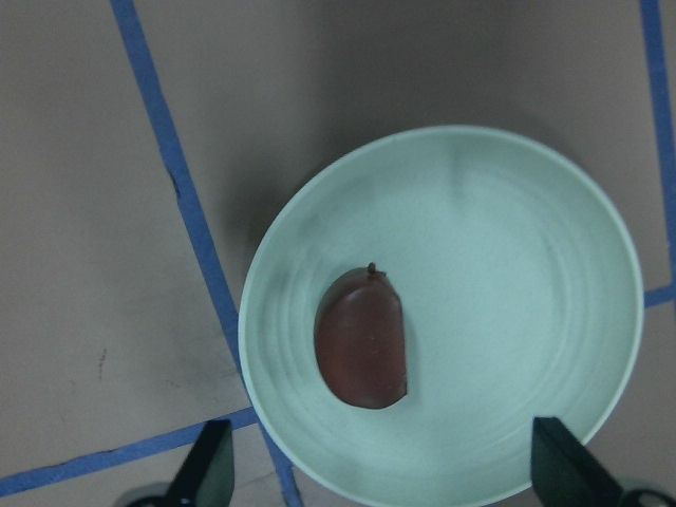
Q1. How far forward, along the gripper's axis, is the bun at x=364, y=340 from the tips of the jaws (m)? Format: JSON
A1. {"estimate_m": 0.055}

